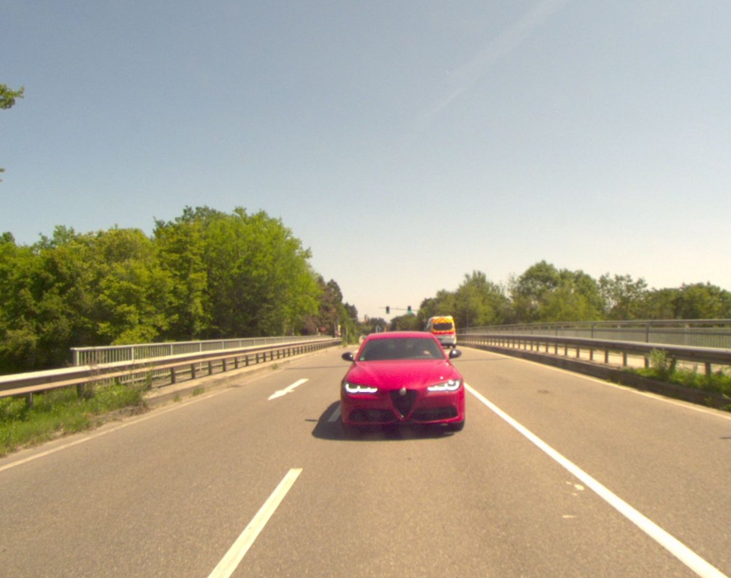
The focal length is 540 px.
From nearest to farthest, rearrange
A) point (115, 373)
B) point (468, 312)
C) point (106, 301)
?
point (115, 373) < point (106, 301) < point (468, 312)

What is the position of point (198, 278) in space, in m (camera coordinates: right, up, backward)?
(-15.15, 0.81, -50.18)

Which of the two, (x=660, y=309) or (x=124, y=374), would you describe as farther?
(x=660, y=309)

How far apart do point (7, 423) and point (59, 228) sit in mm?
72782

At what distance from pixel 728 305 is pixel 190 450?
80.0 metres

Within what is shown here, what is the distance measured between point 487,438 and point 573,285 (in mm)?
56131

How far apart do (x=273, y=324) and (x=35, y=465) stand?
201 ft

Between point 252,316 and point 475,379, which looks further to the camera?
point 252,316

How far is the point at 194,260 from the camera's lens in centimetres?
5154

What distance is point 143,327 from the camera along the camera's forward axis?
43894 millimetres

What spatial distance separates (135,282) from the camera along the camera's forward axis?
44.6m

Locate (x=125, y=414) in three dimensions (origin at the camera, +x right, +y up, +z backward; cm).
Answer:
(-447, -237, -1015)

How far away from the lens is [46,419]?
8687 mm

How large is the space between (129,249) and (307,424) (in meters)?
44.5

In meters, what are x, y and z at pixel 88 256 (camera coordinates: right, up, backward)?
(-24.61, 2.75, -49.81)

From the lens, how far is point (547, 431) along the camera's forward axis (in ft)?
26.1

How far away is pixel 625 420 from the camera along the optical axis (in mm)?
8467

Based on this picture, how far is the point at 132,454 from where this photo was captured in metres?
7.50

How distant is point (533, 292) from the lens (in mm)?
59975

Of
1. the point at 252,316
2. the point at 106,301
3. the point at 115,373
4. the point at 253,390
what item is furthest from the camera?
the point at 252,316

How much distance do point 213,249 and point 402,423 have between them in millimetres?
46830

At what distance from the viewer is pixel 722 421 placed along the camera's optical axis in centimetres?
828
